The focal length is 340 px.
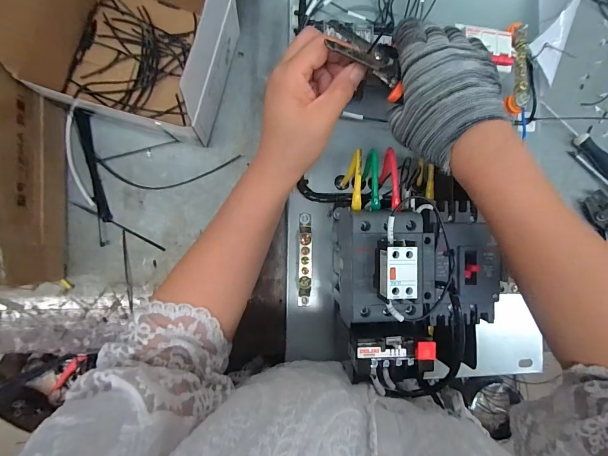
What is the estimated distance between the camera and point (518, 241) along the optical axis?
25.6 centimetres

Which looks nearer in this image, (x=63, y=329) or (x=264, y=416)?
(x=264, y=416)

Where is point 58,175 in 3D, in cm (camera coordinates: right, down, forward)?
(-25.3, -5.5, 37.6)

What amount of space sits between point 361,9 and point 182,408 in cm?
46.4

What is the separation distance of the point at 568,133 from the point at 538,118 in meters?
0.054

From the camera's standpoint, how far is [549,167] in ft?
1.427

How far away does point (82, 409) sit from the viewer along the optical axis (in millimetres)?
243

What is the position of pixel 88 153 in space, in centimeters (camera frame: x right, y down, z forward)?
(-23.1, -8.1, 39.0)

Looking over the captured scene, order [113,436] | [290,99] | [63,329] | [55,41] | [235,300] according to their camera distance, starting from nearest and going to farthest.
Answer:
[113,436] < [290,99] < [235,300] < [55,41] < [63,329]

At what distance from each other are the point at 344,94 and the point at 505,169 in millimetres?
146

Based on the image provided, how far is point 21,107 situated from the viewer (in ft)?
1.081

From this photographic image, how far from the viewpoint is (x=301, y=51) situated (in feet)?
0.927

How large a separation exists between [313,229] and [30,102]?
29.7cm

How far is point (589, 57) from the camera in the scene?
17.43 inches

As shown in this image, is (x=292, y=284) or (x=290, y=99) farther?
(x=292, y=284)

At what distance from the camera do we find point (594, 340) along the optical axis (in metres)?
0.237

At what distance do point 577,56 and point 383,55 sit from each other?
355 mm

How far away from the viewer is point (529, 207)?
251 mm

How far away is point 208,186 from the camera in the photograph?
0.394 metres

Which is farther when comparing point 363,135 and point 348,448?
point 363,135

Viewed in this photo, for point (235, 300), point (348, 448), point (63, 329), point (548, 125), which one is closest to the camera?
point (348, 448)

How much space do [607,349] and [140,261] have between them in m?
0.433

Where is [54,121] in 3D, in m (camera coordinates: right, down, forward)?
(-0.254, -0.109, 0.371)
